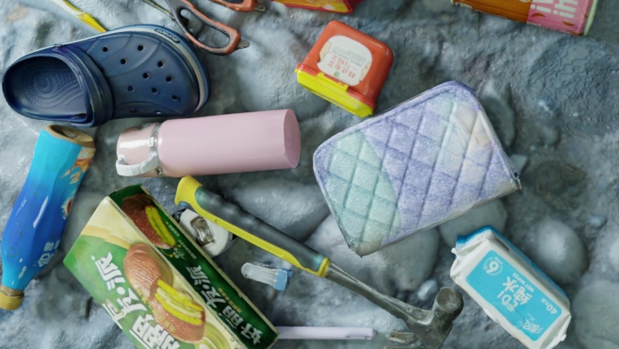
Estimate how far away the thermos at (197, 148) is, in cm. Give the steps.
Opposite edges: (115, 151), (300, 136)
True size across the view ≈ 20.4 cm
Size in pixels = √((300 − 115)² + (151 − 136)²) = 186 px
Focal length ≈ 860 px
Distance = focal length × true size ÷ size in pixels = 860 × 20.4 ÷ 186 = 94.3 cm
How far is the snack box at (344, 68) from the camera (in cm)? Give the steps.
Opposite edges: (296, 66), (376, 106)
True size across the view ≈ 9.6 cm
Size in pixels = √((376 − 296)² + (106 − 66)²) = 89 px
Distance = focal length × true size ÷ size in pixels = 860 × 9.6 ÷ 89 = 92.8 cm
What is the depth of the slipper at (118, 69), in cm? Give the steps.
Opposite edges: (1, 88), (205, 65)
True size across the view ≈ 23.0 cm
Size in pixels = √((205 − 1)² + (88 − 65)²) = 205 px
Distance = focal length × true size ÷ size in pixels = 860 × 23.0 ÷ 205 = 96.5 cm
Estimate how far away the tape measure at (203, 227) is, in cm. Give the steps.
Opposite edges: (182, 204), (229, 248)
True size across the view ≈ 7.4 cm
Size in pixels = √((229 − 182)² + (248 − 204)²) = 64 px
Distance = focal length × true size ÷ size in pixels = 860 × 7.4 ÷ 64 = 99.4 cm
